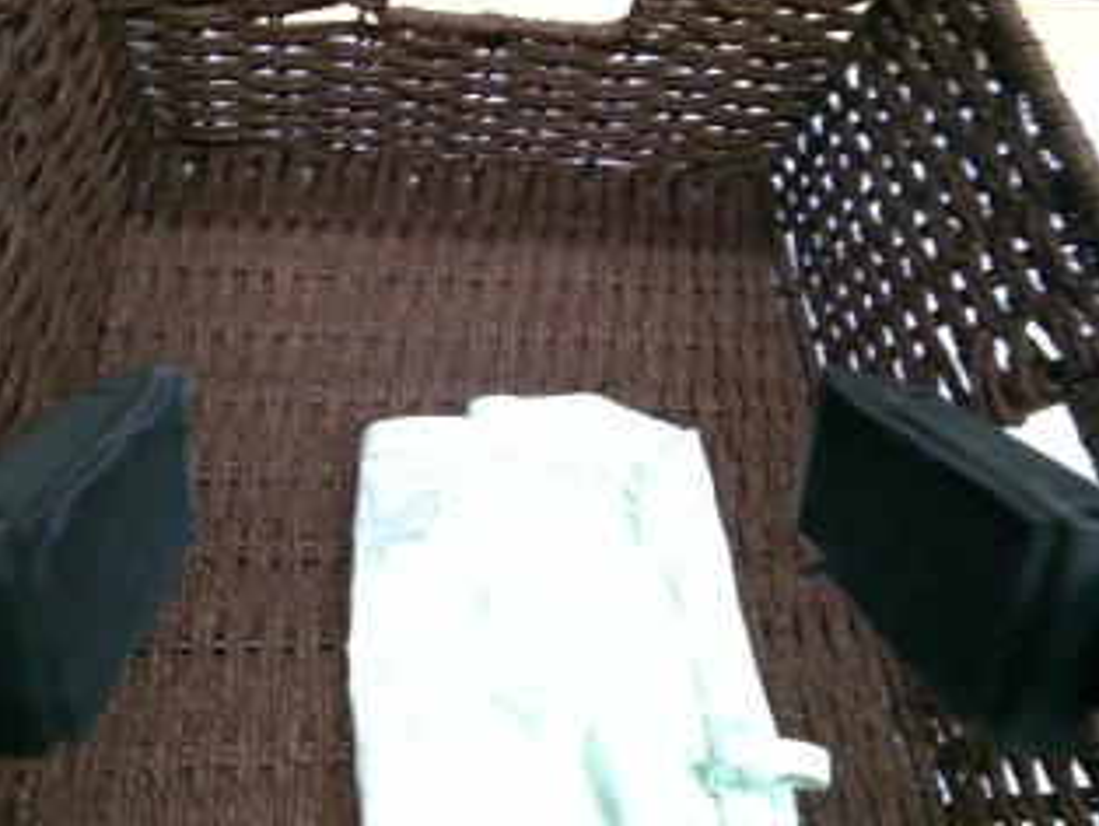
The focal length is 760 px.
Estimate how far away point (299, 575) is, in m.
0.23
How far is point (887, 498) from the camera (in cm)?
8.3
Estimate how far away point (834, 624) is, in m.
0.24
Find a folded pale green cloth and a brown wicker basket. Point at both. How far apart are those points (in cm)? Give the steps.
Folded pale green cloth: at (547, 617), depth ≈ 21.2 cm
Brown wicker basket: at (5, 271), depth ≈ 17.6 cm
Gap in the image plane ≈ 15.9 cm
Depth gap = 21.2 − 17.6 = 3.6 cm
Distance = √(gap in the image plane² + depth gap²) = √(15.9² + 3.6²) = 16.3 cm
